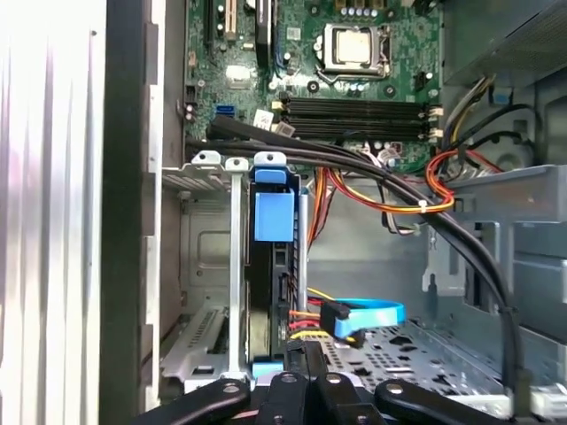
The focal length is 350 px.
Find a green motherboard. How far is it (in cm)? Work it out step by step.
Pixel: (225, 77)
Edge pixels: (186, 69), (439, 69)
Apparent span = 439 - 186 = 253 px
True span ≈ 24.5 cm
Depth = focal length × true span / apparent span = 350 × 24.5 / 253 = 33.9 cm
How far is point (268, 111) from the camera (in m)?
0.330
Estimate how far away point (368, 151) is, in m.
0.313
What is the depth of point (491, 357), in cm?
26.0
